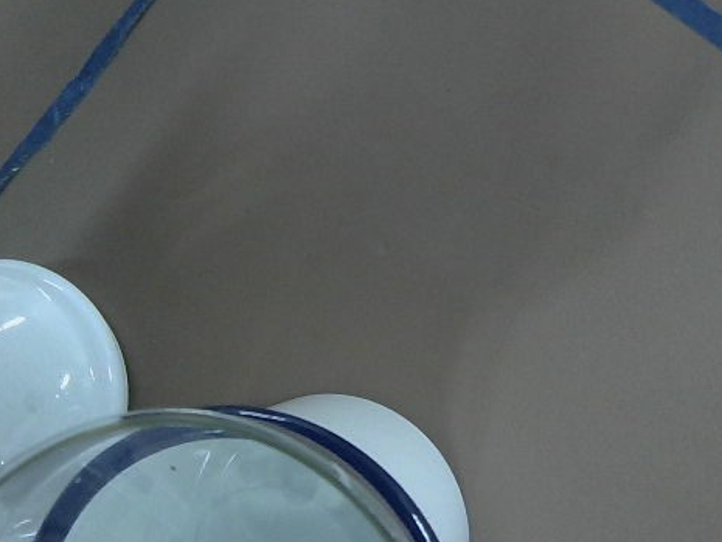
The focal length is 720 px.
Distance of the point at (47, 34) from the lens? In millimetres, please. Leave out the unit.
304

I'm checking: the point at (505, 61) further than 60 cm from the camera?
no

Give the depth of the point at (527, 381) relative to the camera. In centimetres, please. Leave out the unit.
25.4

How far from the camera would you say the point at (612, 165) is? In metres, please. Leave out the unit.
0.252

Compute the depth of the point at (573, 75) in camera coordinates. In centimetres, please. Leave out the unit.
25.7

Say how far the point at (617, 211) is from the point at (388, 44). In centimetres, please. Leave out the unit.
10.5

